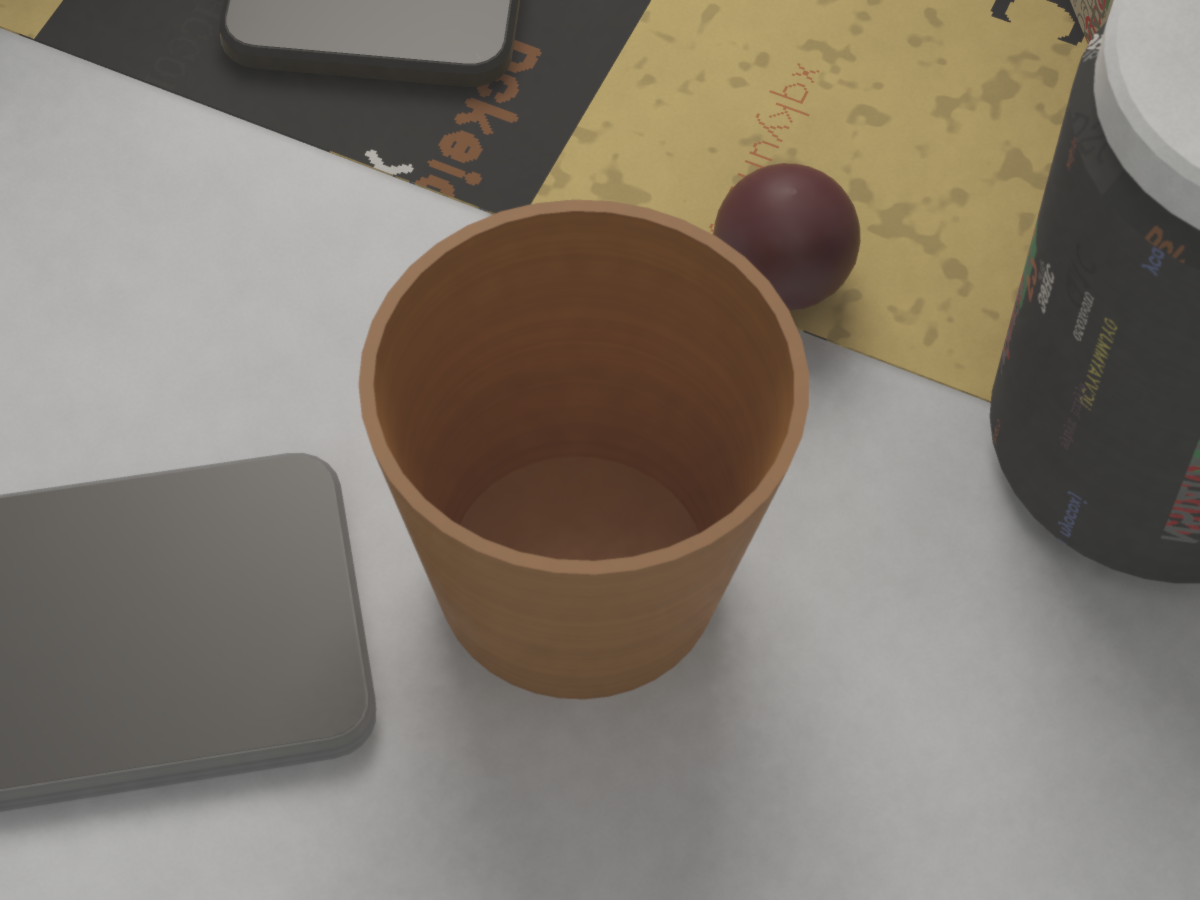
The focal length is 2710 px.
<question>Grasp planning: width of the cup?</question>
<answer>about 3.5 in</answer>
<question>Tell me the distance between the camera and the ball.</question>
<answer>about 24.5 in</answer>
